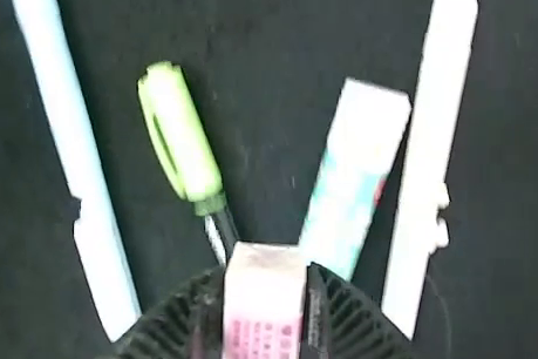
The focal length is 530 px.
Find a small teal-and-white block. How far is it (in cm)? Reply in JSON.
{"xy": [352, 175], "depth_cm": 17.0}
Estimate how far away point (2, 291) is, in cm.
19.1
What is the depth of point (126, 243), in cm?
18.6
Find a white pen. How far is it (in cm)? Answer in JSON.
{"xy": [431, 150], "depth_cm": 17.5}
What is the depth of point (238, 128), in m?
0.17
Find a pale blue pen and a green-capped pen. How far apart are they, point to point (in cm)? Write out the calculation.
Pale blue pen: pixel (62, 139), depth ≈ 16.9 cm
Green-capped pen: pixel (179, 148), depth ≈ 16.7 cm
Gap in the image plane ≈ 3.7 cm
Depth gap = 16.9 - 16.7 = 0.2 cm
Straight-line distance = √(gap in the image plane² + depth gap²) = √(3.7² + 0.2²) = 3.7 cm
